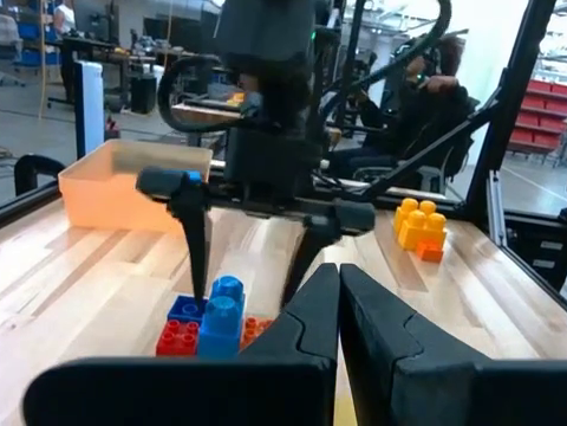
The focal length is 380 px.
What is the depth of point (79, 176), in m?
0.550
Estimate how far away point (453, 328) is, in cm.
42.2
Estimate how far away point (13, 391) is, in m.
0.268
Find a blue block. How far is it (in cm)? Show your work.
Pixel: (221, 327)
Endpoints: (201, 324), (241, 330)
Apparent size = √((241 - 201)² + (330 - 324)²) = 40 px
Real size ≈ 3.2 cm
Depth = focal length × real size / apparent size = 380 × 3.2 / 40 = 30.4 cm
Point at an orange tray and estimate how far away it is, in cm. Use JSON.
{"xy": [105, 205], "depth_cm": 49.8}
